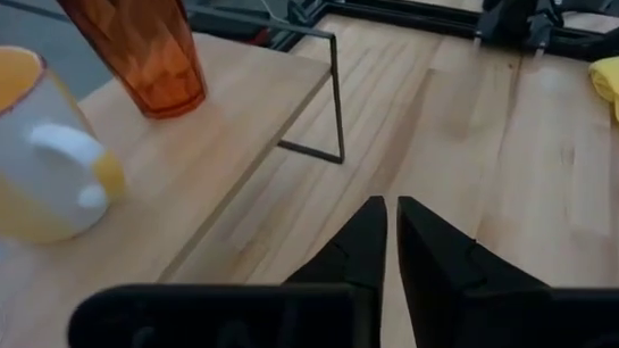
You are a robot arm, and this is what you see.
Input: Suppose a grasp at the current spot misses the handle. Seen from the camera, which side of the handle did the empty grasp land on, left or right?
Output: Right.
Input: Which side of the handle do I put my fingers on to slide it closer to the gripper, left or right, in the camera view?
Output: Left.
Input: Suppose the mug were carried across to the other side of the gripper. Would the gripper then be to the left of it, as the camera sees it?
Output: Yes.
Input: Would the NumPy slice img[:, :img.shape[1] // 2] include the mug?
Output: Yes.
